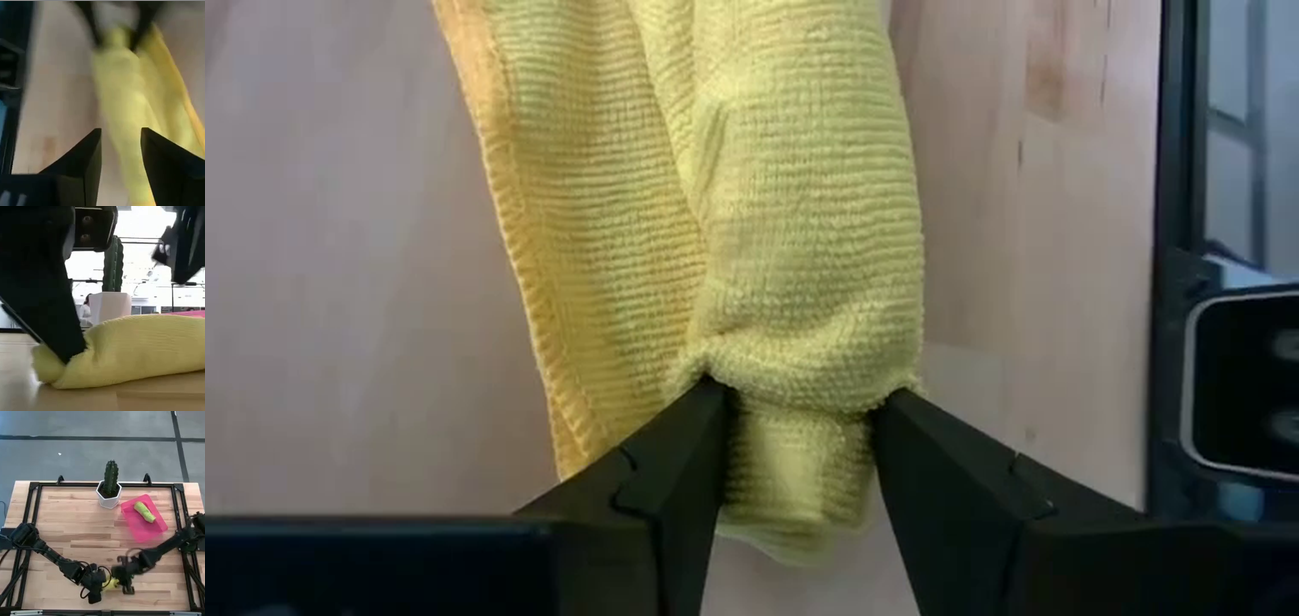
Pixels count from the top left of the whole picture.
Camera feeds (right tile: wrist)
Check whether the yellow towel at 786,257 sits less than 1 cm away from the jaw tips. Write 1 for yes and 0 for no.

0

